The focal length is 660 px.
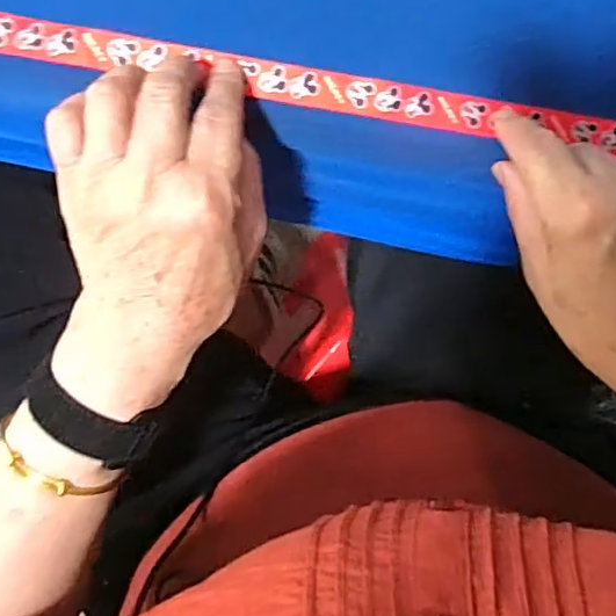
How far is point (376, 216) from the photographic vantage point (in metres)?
0.403

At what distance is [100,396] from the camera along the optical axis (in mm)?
319

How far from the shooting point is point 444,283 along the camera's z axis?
45.8 cm

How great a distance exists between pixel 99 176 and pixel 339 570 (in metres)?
0.185

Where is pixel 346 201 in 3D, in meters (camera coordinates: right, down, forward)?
(0.026, -0.070, 0.399)

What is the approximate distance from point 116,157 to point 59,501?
165mm

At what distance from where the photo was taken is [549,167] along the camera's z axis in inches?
10.92

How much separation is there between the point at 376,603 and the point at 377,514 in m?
0.044

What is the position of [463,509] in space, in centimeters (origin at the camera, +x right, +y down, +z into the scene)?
(6.9, 8.2, 29.5)

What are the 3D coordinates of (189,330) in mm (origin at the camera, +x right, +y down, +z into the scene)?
(-52, 6, 317)

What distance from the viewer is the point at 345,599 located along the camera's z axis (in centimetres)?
25.7

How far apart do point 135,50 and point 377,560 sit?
0.266 meters

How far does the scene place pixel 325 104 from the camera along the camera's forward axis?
0.335 m

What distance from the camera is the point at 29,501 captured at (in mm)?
335

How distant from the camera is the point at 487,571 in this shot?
0.263m

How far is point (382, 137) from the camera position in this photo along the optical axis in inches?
14.84

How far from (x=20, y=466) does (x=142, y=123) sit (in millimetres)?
170
